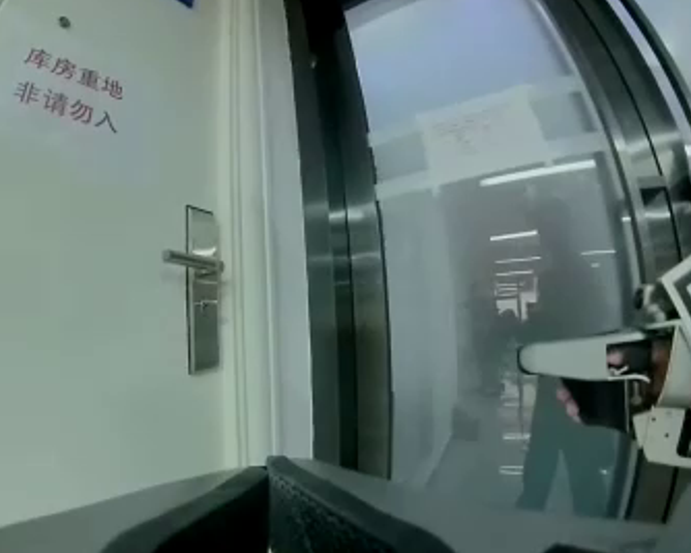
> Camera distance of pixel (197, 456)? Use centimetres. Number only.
48.6
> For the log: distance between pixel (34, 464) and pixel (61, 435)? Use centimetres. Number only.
5.7
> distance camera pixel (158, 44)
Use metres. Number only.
0.544
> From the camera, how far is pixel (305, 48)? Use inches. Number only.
40.3
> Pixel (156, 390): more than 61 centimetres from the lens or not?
No.
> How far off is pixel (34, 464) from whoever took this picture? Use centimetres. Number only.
23.2
